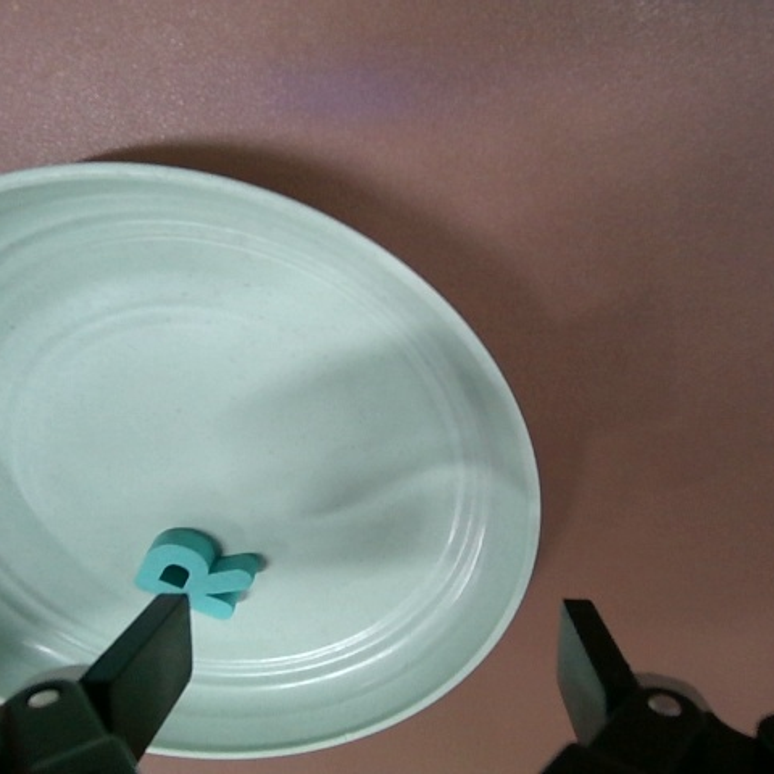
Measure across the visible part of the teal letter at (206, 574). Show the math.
Actual size ≈ 3.4 cm
Endpoints: (147, 551), (248, 591)
Apparent size = √((248 − 147)² + (591 − 551)²) = 109 px
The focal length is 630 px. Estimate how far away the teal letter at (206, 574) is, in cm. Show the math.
Distance from the camera = focal length × actual size / apparent size = 630 × 3.4 / 109 = 19.7 cm
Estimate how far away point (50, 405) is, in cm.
18.1
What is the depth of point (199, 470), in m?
0.191
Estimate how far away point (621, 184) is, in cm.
15.9
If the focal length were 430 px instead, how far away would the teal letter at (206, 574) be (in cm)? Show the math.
Distance from the camera = focal length × actual size / apparent size = 430 × 3.4 / 109 = 13.4 cm
